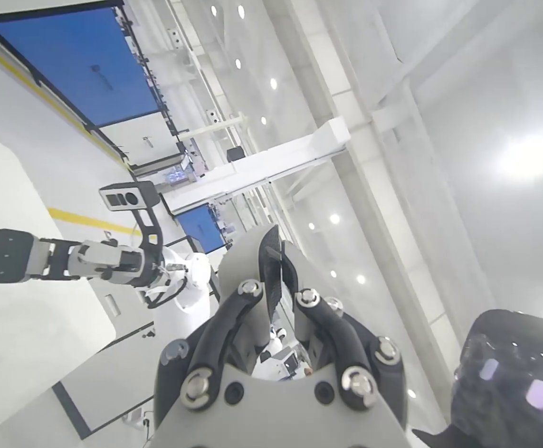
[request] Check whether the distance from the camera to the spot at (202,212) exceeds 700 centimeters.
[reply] Nope
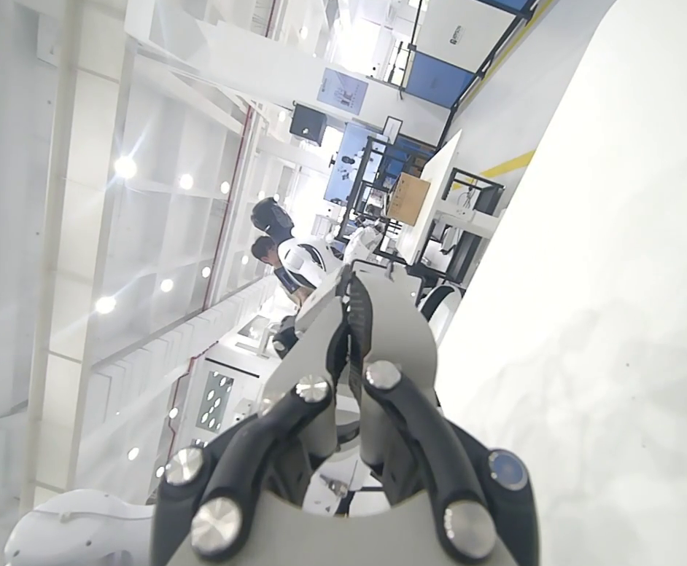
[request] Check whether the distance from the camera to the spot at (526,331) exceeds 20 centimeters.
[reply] Yep
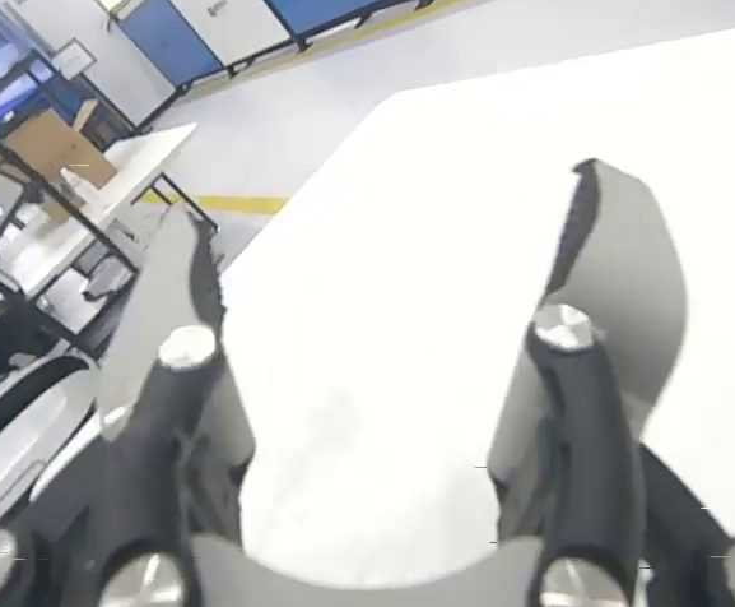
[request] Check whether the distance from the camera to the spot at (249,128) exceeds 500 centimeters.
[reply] Nope
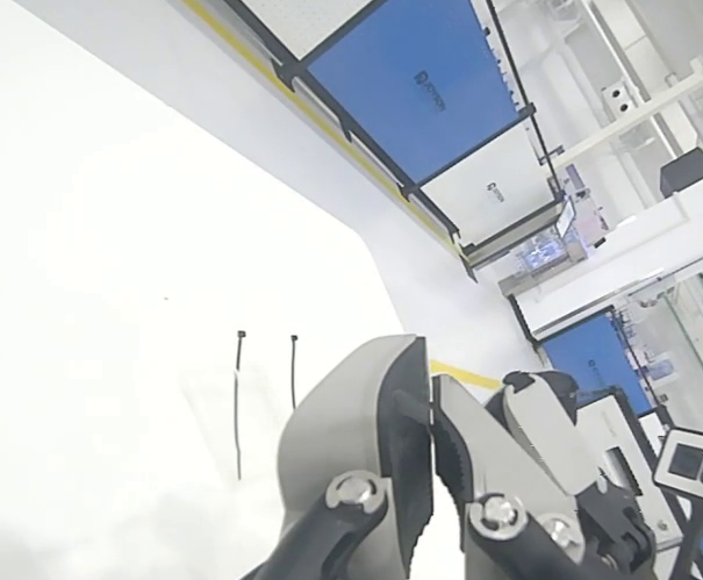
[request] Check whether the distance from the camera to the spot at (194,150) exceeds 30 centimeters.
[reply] Yep
